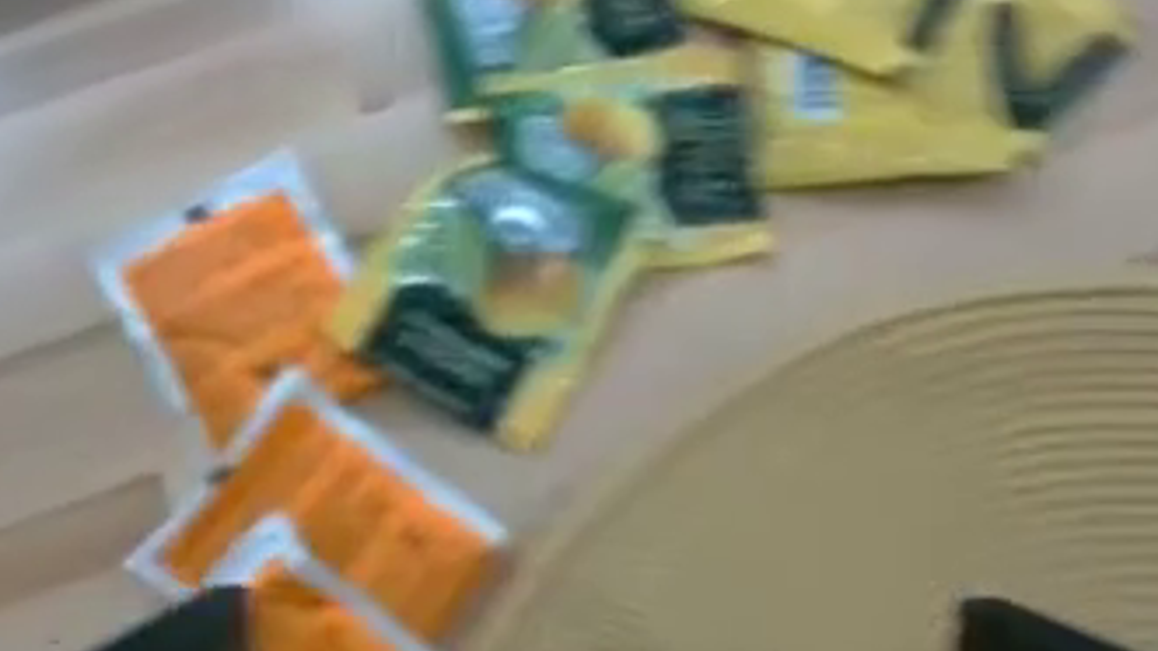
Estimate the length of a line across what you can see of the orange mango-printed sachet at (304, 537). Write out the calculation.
True size ~ 7.0 cm
Edge pixels: (221, 474), (432, 635)
Apparent size = sqrt((432 - 221)**2 + (635 - 474)**2) = 265 px
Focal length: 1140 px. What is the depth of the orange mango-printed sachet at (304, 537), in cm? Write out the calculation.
Distance = focal length * true size / apparent size = 1140 * 7.0 / 265 = 30.1 cm
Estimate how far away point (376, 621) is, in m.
0.280
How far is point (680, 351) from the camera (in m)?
0.306
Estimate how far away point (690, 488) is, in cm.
29.2
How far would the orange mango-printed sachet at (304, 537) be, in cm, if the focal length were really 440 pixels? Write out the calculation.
Distance = focal length * true size / apparent size = 440 * 7.0 / 265 = 11.6 cm
